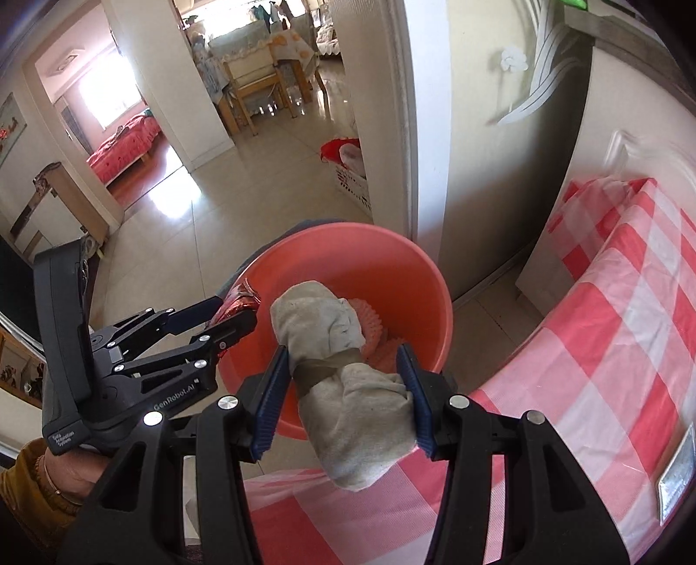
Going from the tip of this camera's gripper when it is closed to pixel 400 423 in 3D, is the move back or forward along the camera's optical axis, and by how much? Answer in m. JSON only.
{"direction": "back", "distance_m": 0.051}

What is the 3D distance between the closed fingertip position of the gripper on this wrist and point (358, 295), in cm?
23.6

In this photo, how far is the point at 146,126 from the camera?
2.300 metres

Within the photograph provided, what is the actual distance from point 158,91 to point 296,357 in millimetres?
2107

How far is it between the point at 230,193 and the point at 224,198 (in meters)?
0.048

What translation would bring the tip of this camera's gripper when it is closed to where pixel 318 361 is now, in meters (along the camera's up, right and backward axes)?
(0.004, -0.012, 0.021)

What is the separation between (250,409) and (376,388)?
43 millimetres

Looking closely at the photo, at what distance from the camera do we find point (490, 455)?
0.049 meters

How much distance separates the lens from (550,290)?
1.563ft

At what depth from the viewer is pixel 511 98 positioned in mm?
265

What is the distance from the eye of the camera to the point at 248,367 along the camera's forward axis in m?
0.241

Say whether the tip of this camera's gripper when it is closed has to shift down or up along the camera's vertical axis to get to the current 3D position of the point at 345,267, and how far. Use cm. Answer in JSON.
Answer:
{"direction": "up", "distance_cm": 5.6}

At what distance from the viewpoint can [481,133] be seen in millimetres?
302

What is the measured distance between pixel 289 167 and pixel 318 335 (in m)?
1.433

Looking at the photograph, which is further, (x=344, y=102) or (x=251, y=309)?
(x=344, y=102)

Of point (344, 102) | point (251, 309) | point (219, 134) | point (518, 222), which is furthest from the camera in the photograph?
point (344, 102)

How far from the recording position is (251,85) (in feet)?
4.792

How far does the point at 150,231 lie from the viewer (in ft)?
4.515

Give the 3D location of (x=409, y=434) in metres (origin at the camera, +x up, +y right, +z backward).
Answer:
(-0.051, 0.022, -0.077)

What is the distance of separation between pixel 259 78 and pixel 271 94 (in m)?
0.277

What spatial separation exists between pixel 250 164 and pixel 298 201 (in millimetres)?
643

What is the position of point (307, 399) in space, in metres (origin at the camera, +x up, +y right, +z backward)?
(-0.045, -0.014, -0.097)

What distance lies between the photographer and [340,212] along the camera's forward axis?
3.462ft

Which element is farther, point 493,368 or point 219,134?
point 219,134

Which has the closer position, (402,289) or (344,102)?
(402,289)

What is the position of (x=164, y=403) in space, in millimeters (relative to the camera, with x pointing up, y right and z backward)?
(-59, -89, -100)

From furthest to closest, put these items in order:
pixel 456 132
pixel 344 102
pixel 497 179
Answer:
pixel 344 102, pixel 497 179, pixel 456 132
